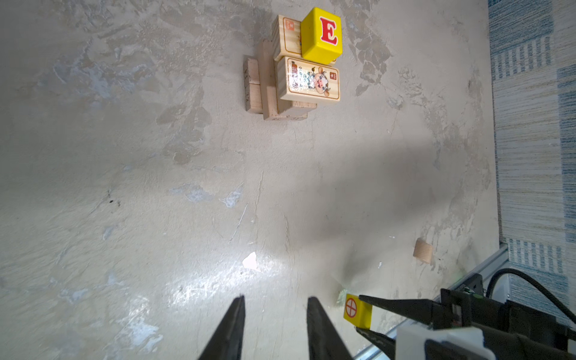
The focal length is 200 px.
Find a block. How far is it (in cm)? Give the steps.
Pixel: (321, 25)
Opposite edges: (301, 37), (341, 34)
Span in the image = sqrt((341 - 301)^2 + (37 - 34)^2) = 40 px
Real span ≈ 3.4 cm
Distance from the camera = focal length * real span / span in the image = 200 * 3.4 / 40 = 17.0 cm
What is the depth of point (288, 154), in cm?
25.1
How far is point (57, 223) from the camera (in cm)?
15.6
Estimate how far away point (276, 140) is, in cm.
24.3
